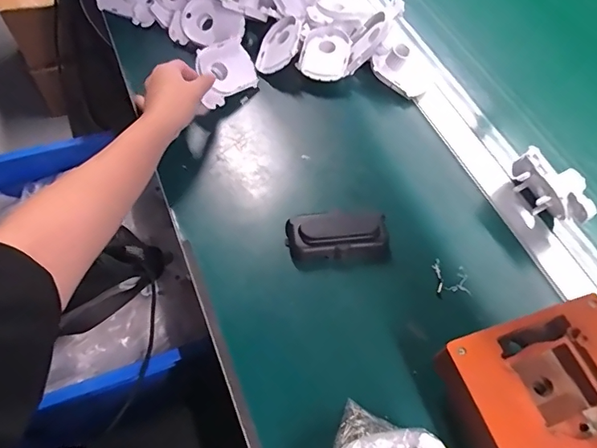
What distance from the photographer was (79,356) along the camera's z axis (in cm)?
58.8

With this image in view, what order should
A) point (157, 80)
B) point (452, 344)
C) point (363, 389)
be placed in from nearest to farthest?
point (452, 344) → point (363, 389) → point (157, 80)

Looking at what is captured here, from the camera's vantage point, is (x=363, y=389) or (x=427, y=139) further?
(x=427, y=139)

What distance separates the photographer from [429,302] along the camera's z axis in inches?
18.43

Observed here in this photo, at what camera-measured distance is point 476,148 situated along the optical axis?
0.600 metres

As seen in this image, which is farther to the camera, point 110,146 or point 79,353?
point 79,353

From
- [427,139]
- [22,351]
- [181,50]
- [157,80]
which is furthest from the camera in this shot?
[181,50]

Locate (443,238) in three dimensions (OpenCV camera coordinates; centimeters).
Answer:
(16.1, 1.6, 50.7)

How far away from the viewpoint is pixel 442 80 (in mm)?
607

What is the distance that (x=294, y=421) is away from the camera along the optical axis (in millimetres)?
405

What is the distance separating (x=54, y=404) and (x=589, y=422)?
0.545 metres

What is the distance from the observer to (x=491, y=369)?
36.7 centimetres

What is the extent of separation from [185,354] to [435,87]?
1.588 ft

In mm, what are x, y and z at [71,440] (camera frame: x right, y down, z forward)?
(-262, 250, 522)

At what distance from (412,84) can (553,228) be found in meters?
0.249

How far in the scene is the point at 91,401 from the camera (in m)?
0.547

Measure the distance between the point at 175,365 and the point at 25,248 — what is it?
305 mm

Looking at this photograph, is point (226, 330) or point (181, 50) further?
point (181, 50)

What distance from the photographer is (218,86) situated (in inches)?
22.73

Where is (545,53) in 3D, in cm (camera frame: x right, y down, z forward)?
(44.4, -30.7, 83.2)

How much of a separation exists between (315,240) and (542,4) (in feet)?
2.958

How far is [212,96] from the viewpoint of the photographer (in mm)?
570

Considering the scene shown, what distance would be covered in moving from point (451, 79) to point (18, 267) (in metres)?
0.542
